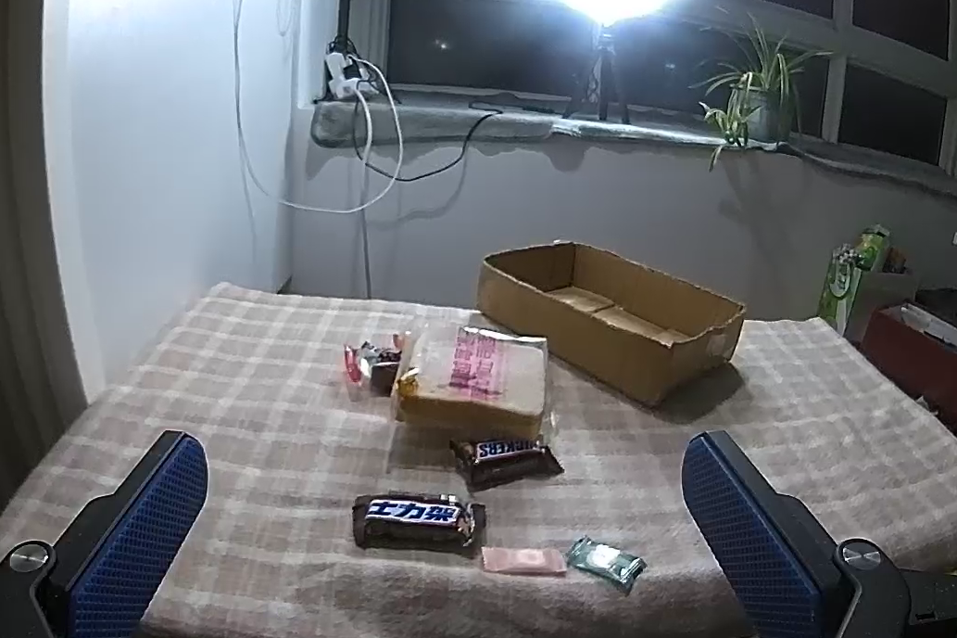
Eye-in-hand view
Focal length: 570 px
The camera is separated from the cardboard box at column 586, row 320 by twenty inches.
The real-world width of the bagged bread loaf at column 473, row 383 is close to four inches.
Of the small pink sachet at column 494, row 559 and the dark bar wrapper at column 489, row 463, the one with the larger depth is the dark bar wrapper.
As the crow flies, the cardboard box at column 586, row 320 to the bagged bread loaf at column 473, row 383 is six inches.
